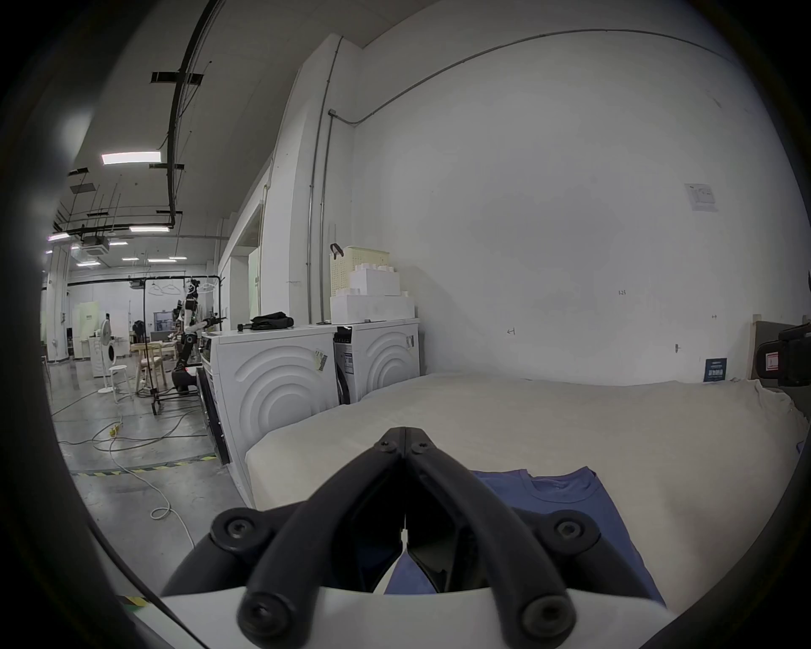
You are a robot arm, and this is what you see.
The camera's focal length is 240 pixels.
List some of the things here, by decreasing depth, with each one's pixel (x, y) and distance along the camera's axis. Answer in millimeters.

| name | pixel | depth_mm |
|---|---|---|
| beige plastic basket | [341, 267] | 1503 |
| white foam block | [369, 282] | 1322 |
| white washing machine | [370, 356] | 1248 |
| white foam block | [349, 309] | 1194 |
| black cloth | [277, 320] | 1112 |
| white washing machine | [262, 382] | 799 |

